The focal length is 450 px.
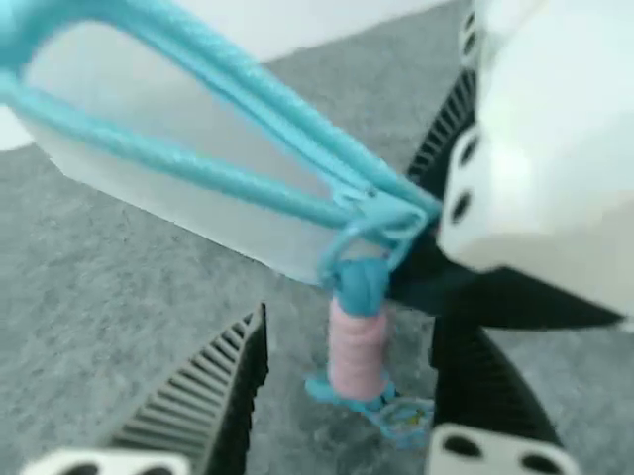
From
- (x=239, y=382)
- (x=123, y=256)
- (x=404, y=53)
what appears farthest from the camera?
(x=404, y=53)

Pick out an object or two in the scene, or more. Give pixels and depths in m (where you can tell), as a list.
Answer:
- slider (381, 216): 0.106 m
- pink pull tag (357, 348)
- pouch (178, 188)

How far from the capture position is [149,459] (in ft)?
0.24

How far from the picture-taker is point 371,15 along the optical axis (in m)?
0.45

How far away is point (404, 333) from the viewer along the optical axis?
0.23 m

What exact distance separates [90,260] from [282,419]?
163 mm

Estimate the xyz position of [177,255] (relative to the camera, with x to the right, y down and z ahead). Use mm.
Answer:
(-85, 12, 278)

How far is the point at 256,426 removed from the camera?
208mm

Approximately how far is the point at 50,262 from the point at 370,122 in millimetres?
245

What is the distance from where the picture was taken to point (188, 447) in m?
0.08

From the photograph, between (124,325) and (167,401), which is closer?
(167,401)

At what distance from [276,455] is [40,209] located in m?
0.24

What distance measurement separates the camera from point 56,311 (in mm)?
261

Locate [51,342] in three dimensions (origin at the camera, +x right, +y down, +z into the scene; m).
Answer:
(-0.146, 0.059, 0.248)

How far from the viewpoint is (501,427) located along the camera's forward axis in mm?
80

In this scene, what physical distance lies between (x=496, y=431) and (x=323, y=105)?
1.066 ft

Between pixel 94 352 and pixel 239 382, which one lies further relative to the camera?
pixel 94 352

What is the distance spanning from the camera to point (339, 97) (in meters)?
0.37
